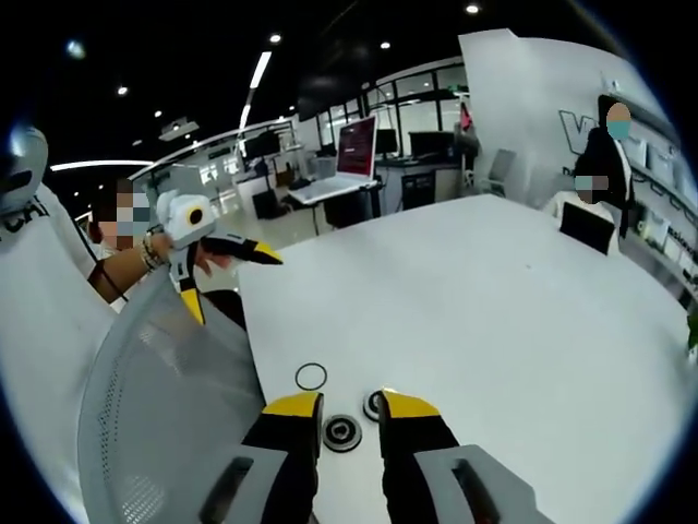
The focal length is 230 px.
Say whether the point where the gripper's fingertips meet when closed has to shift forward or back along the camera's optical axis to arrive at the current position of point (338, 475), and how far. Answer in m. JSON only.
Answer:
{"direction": "forward", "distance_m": 0.047}

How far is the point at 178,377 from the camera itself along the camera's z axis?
0.19 meters

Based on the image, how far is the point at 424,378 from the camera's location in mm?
262

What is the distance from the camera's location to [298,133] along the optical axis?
14.835ft

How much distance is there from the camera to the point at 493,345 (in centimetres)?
28.0

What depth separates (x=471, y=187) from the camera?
2086 millimetres

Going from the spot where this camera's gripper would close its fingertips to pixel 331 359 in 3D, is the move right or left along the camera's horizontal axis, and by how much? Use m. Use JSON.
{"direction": "left", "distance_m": 0.032}

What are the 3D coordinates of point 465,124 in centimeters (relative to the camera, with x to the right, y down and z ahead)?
(117.9, -159.6, 177.6)

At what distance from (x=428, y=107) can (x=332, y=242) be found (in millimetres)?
3572

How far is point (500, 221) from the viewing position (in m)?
0.66

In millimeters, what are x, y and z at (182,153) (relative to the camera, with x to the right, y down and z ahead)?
(-3813, -2848, 3588)

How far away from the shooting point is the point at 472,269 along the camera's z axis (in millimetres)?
446

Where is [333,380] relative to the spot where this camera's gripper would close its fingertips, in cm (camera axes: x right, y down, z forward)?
(-2.7, 6.9, 15.2)

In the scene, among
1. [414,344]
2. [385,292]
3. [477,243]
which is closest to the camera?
[414,344]

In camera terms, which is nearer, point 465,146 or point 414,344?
point 414,344

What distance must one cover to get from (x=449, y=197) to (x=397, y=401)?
2.58 meters

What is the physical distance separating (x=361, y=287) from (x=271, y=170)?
376.6cm

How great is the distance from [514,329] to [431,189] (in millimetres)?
2156

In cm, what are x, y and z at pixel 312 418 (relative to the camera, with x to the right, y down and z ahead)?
(-1.5, 5.4, 7.7)

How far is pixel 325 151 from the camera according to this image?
15.401ft

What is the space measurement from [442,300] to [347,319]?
0.548ft

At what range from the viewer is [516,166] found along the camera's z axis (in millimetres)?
1573

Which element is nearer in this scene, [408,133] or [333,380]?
[333,380]

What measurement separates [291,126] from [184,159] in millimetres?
2637

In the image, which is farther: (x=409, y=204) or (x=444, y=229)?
(x=409, y=204)

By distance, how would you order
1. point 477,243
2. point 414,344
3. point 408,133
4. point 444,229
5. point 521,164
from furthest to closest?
point 408,133, point 521,164, point 444,229, point 477,243, point 414,344

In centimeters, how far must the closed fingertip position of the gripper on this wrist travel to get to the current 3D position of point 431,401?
16.4
